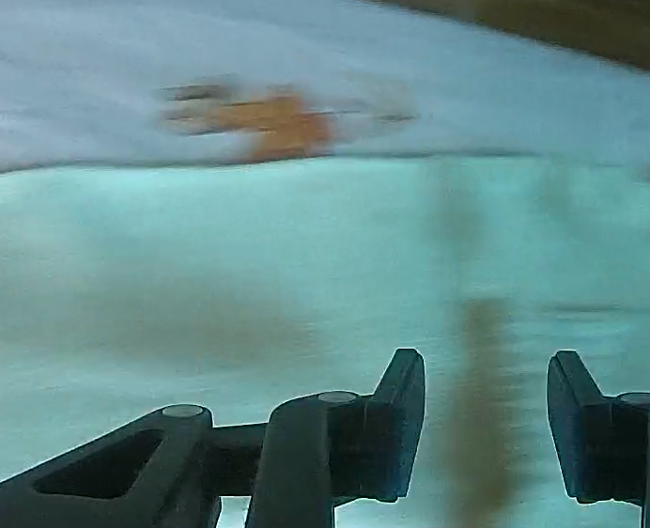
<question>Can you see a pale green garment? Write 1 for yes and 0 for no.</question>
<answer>1</answer>
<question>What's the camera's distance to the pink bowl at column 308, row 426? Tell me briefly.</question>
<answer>The camera can't see the pink bowl from here.</answer>
